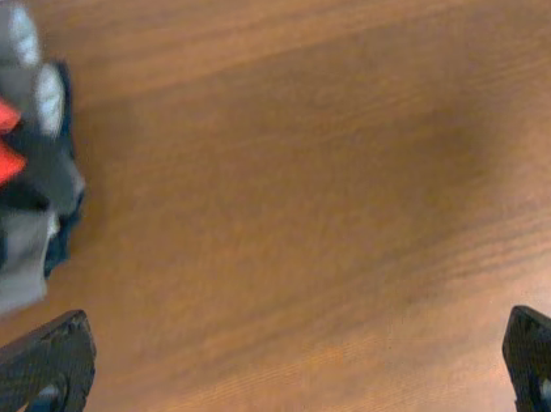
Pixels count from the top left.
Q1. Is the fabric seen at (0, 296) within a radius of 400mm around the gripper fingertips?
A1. Yes

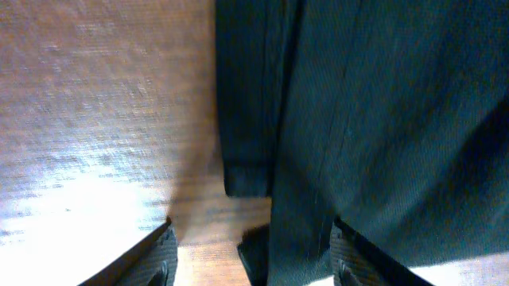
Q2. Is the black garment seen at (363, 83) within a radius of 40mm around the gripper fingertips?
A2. No

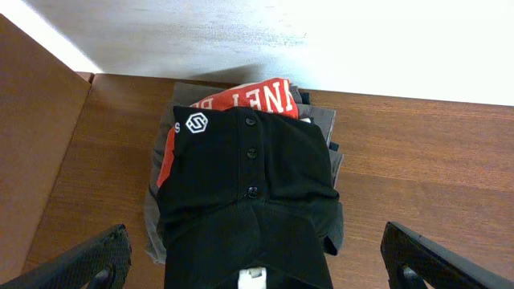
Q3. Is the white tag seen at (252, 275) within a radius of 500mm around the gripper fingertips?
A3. Yes

